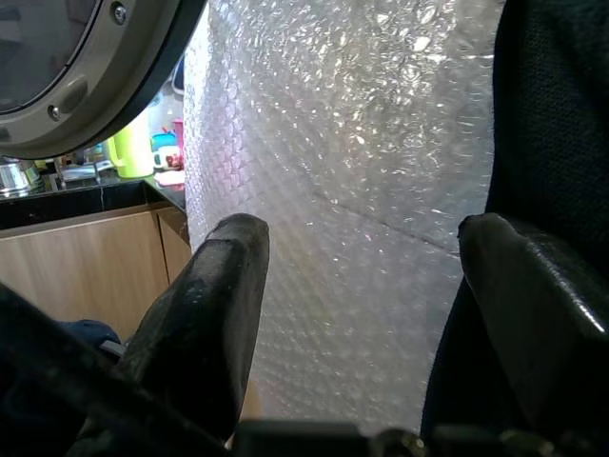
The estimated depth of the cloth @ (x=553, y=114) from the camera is nine centimetres.
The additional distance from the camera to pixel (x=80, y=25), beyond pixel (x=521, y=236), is twelve centimetres.
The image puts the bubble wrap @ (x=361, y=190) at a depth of thirteen centimetres.
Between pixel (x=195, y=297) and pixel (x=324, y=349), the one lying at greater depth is pixel (x=324, y=349).
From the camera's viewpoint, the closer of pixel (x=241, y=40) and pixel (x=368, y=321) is pixel (x=368, y=321).
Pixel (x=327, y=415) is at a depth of seventeen centimetres.
